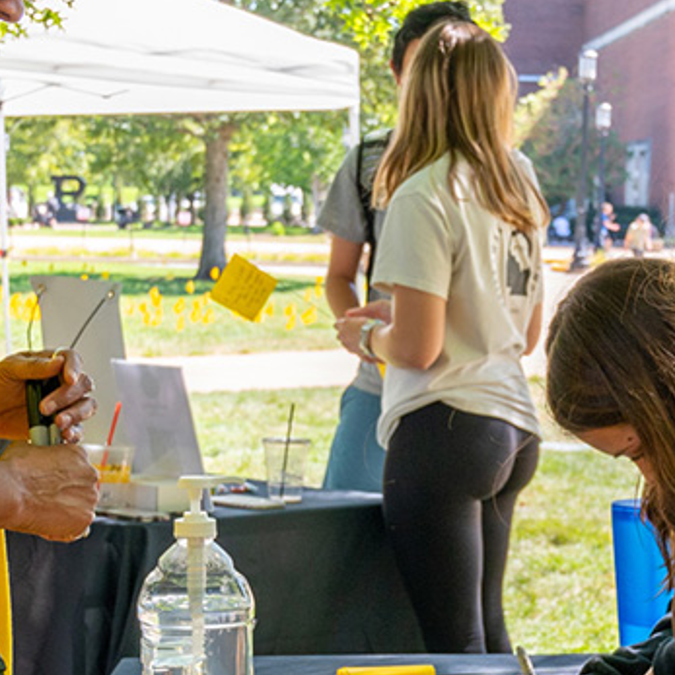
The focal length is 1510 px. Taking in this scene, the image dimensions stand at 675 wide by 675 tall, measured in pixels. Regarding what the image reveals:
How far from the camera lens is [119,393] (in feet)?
9.65

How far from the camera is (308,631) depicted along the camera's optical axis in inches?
120

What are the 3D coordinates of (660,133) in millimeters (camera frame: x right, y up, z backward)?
(5352, 3370, -25223)

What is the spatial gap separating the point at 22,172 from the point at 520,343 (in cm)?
1836

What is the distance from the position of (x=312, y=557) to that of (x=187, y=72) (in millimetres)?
2717

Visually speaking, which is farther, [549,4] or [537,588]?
[549,4]

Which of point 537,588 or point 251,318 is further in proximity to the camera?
point 537,588

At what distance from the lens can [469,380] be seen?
2839mm

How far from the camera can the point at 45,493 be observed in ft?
4.16

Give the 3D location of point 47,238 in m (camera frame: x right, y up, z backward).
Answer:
(-3.75, 1.28, -19.69)

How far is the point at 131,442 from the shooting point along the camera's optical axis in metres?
3.01

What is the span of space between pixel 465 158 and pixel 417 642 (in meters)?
0.99

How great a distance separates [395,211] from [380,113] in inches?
669

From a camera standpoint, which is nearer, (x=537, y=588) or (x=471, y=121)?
(x=471, y=121)

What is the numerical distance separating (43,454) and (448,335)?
1645 millimetres

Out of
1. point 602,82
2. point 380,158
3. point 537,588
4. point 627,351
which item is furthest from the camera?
point 602,82

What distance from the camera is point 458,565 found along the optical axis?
112 inches

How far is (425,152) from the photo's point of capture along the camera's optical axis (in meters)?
2.91

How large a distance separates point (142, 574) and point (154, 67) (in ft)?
9.17

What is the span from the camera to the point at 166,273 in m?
17.3

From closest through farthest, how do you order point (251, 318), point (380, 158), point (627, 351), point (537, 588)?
point (627, 351) → point (251, 318) → point (380, 158) → point (537, 588)

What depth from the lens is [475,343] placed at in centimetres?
285

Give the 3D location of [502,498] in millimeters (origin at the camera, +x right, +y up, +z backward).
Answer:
(328, -320, -2972)
